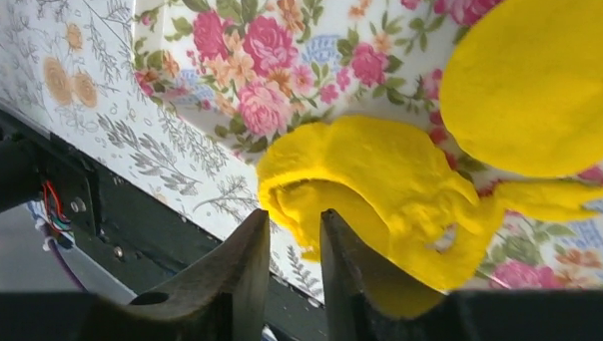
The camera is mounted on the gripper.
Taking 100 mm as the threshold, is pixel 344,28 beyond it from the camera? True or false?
True.
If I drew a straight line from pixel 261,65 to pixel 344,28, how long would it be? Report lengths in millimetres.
52 mm.
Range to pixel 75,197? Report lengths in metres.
0.384 m.
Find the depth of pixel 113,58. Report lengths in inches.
11.5 in.
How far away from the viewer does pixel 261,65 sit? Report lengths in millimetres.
217 mm.
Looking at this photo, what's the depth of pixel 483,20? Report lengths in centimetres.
14.5 cm.
